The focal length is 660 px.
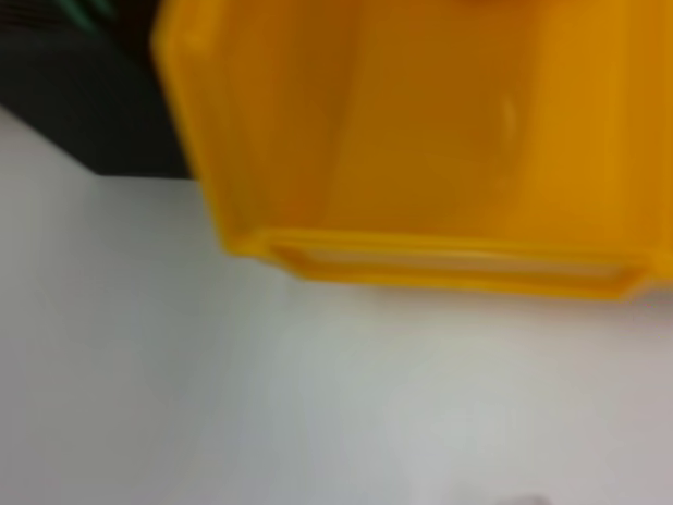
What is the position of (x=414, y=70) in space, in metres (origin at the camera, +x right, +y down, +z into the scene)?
(0.032, -0.075, 0.273)

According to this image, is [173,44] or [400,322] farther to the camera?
[400,322]

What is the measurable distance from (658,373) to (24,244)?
0.859 ft

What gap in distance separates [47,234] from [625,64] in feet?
0.815

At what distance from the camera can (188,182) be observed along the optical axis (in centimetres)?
28.9

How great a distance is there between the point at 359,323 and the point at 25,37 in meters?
0.146

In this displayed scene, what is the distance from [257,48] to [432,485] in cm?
15.5

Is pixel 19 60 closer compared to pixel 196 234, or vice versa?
pixel 19 60

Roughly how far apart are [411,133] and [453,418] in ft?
0.368

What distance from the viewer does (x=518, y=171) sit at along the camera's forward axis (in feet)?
0.827

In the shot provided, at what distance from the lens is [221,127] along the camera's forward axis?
18.0cm

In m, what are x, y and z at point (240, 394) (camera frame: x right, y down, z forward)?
(-0.037, 0.055, 0.254)

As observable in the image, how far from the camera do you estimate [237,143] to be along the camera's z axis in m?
0.186

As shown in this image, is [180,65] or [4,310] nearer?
[180,65]

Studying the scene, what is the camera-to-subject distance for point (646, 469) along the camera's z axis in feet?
0.703

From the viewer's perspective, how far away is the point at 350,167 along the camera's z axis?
0.872 feet

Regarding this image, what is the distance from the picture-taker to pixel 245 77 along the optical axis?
18.8cm

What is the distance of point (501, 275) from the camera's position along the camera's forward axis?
0.207 meters

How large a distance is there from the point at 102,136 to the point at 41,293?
0.081m

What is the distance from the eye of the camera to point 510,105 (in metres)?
0.261

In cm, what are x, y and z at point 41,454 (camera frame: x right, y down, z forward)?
(-11.6, 8.0, 26.5)
